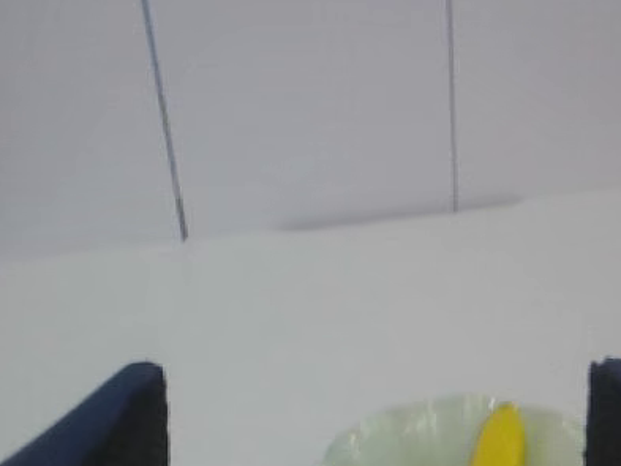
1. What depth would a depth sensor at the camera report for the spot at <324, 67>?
approx. 102.1 centimetres
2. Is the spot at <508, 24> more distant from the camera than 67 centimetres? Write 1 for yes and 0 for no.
1
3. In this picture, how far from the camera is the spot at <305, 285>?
approx. 91.7 centimetres
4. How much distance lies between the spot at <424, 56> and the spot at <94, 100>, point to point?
approx. 43.2 centimetres
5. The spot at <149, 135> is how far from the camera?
approx. 101.8 centimetres
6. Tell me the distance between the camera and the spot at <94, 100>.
approx. 99.2 centimetres
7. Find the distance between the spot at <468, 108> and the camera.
approx. 107.8 centimetres
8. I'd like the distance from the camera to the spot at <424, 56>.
approx. 103.6 centimetres
